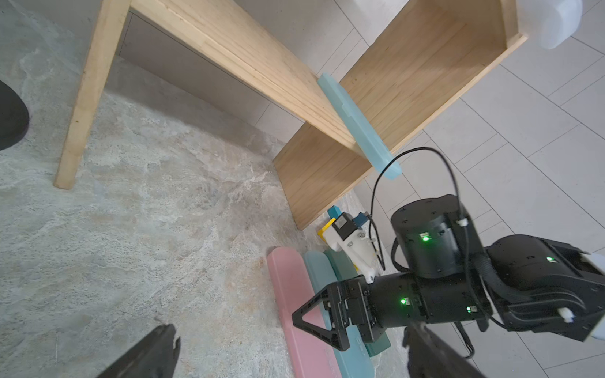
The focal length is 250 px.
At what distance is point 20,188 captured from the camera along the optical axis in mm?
220

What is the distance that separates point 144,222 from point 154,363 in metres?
0.252

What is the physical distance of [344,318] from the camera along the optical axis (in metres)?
0.290

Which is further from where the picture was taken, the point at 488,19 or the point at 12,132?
the point at 488,19

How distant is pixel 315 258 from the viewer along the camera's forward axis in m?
0.470

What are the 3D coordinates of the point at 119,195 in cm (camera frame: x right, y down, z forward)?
(-21.7, 0.7, 28.1)

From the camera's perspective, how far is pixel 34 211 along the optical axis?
0.714 ft

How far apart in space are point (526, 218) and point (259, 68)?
755mm

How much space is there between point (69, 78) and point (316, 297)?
0.438m

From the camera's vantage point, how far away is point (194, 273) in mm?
290

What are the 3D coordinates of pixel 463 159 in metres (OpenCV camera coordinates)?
(0.477, -0.080, 0.756)

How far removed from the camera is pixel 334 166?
48.2 centimetres

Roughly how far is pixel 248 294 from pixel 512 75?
87.2cm

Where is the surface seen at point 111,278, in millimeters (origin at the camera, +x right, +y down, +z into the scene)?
(-186, 82, 229)

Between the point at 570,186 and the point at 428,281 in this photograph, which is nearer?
the point at 428,281

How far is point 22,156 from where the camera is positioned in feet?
0.773

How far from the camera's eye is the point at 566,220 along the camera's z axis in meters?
0.608

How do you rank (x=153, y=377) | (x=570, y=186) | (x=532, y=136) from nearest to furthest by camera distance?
(x=153, y=377)
(x=570, y=186)
(x=532, y=136)

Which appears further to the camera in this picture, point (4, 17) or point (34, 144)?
point (4, 17)

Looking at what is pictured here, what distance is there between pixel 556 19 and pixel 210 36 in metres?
0.333

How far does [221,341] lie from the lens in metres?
0.268

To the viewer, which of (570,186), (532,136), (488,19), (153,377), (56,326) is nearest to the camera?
(153,377)

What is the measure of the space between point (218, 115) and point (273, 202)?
223mm
